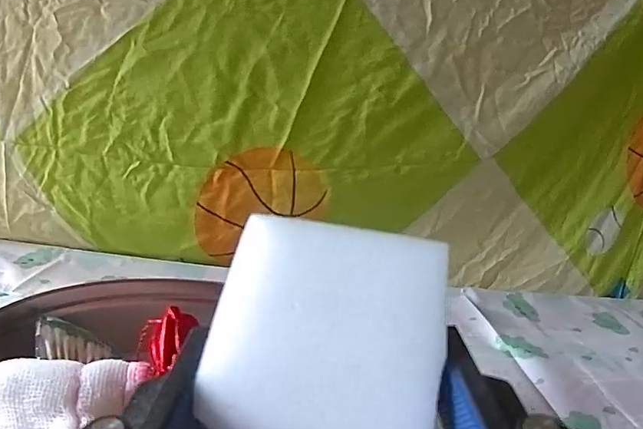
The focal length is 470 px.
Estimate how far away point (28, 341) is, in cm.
23.5
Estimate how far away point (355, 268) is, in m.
0.112
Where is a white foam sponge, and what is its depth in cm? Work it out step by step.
Location: (326, 346)
Opposite edges: (211, 325), (443, 361)
Size in pixels = √((443 − 211)² + (361 − 325)²) = 235 px
Physical size ≈ 5.3 cm
Depth = focal length × physical size ÷ size in pixels = 470 × 5.3 ÷ 235 = 10.6 cm
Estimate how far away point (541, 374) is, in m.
0.365
